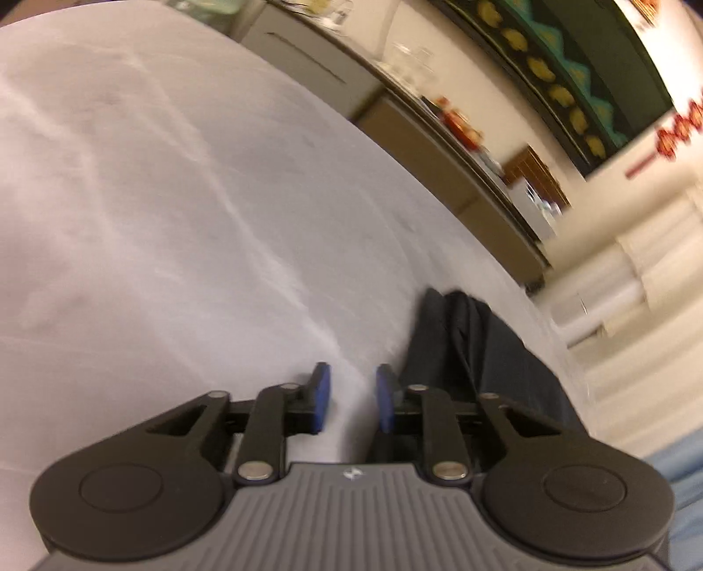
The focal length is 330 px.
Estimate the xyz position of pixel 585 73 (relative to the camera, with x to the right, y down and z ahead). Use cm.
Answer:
(99.3, -96.4, 88.8)

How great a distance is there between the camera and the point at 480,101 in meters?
1.19

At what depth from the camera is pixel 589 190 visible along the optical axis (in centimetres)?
132.3

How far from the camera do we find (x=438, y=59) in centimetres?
109.8

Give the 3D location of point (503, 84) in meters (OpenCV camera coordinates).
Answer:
(0.649, -0.927, 1.104)

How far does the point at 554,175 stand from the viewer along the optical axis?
133.2 cm

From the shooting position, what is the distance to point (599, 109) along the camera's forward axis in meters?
0.98

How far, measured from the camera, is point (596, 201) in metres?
1.35

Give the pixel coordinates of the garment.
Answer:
(475, 350)

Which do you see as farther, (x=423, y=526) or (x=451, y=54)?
(x=451, y=54)

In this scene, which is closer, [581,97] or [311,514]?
[311,514]

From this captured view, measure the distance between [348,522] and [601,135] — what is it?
1.73m

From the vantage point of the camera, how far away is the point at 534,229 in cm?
129.9

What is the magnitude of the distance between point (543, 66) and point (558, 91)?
0.442 feet

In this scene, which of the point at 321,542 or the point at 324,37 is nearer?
the point at 321,542

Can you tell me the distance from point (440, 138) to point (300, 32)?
66.9cm

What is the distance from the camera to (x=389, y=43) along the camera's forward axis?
1.08 meters

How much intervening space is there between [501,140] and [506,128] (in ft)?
0.22
